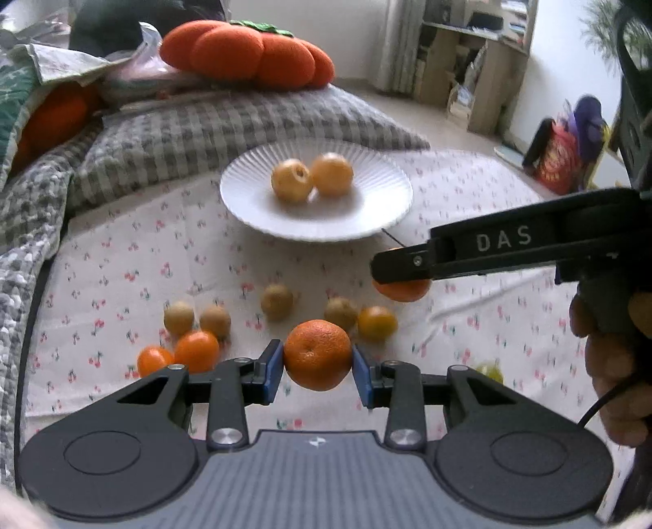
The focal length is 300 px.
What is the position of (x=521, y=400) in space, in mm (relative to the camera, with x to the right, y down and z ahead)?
(59, 35, 67)

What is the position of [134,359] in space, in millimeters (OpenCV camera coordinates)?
(-154, 69, 217)

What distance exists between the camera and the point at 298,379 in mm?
129

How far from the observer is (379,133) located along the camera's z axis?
467 mm

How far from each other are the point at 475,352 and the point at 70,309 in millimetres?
401

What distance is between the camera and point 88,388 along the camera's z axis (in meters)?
0.192

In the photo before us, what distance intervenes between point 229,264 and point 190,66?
41.9 cm

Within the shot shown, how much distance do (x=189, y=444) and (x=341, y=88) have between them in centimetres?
258.3

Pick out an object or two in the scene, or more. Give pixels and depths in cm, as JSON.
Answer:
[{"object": "mandarin", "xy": [317, 354], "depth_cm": 12.7}]

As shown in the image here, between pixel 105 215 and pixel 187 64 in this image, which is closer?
pixel 105 215

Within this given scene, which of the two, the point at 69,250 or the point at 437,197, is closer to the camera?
the point at 69,250

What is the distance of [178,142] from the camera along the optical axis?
0.369 m

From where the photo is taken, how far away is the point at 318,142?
1.288ft

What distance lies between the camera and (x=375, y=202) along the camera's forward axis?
1.092ft

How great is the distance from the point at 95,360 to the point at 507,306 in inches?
16.06

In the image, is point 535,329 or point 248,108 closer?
point 535,329

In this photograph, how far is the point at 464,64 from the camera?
1430 mm

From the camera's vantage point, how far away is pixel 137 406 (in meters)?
0.066
